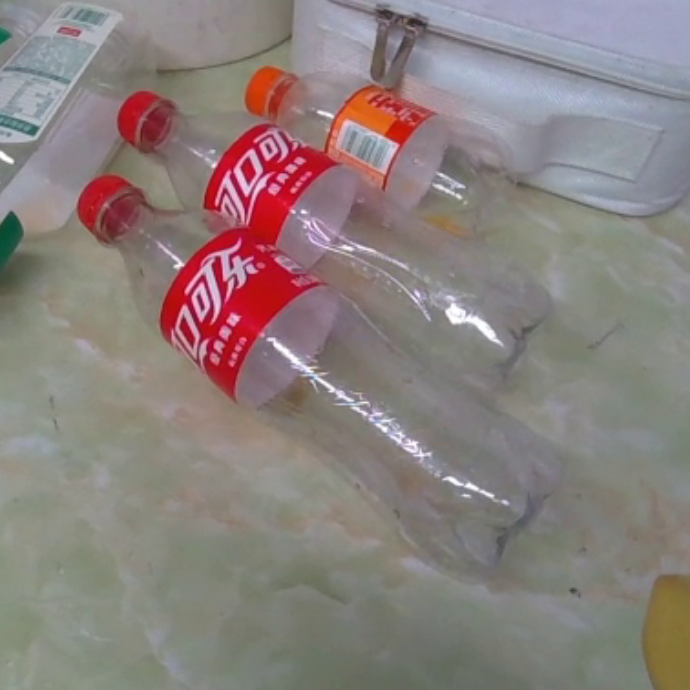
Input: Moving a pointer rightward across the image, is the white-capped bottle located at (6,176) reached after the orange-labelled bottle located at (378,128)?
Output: No
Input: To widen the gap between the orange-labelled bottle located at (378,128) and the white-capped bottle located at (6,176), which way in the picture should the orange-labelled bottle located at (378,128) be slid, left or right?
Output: Right
